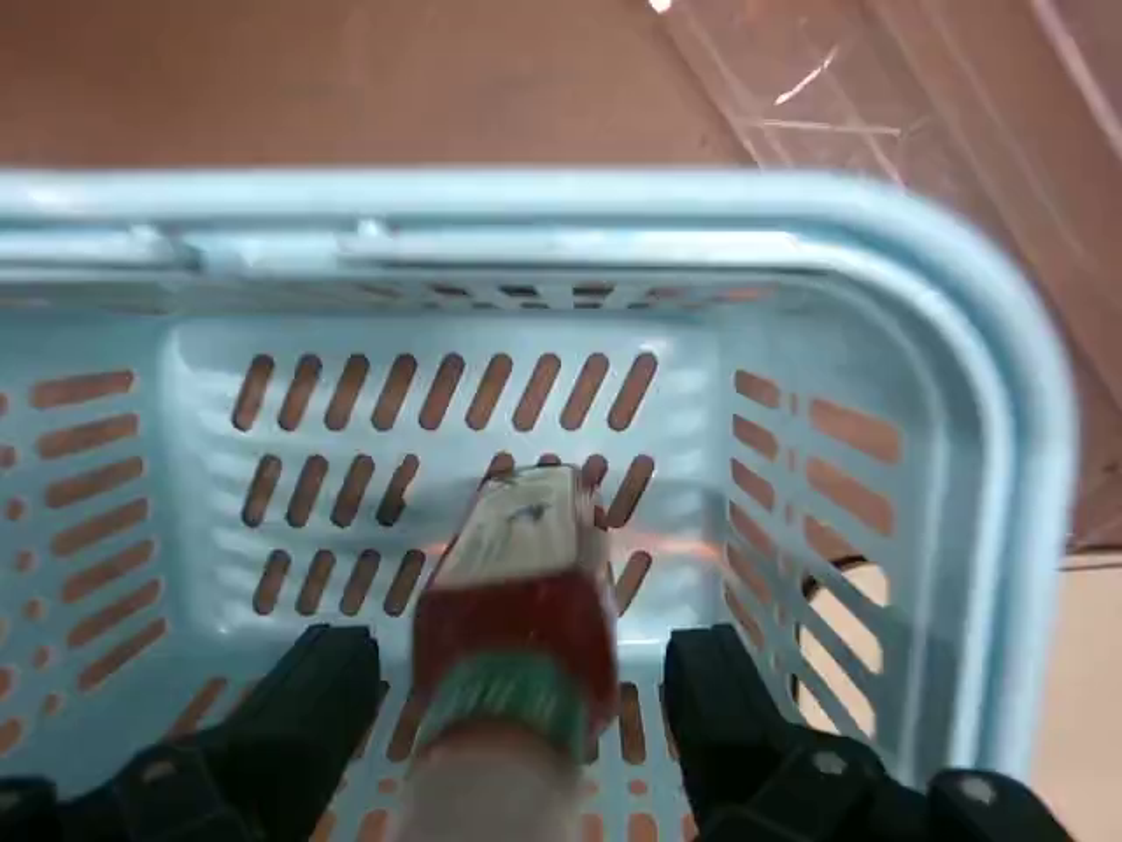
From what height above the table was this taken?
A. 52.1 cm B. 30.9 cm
B
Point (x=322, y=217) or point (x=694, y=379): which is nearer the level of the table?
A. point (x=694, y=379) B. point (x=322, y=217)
A
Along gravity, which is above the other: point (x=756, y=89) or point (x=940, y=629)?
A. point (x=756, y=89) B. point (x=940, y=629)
B
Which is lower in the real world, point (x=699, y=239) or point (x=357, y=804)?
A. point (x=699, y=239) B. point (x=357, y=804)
B
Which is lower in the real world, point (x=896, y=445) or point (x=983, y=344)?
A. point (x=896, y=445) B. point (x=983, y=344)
A
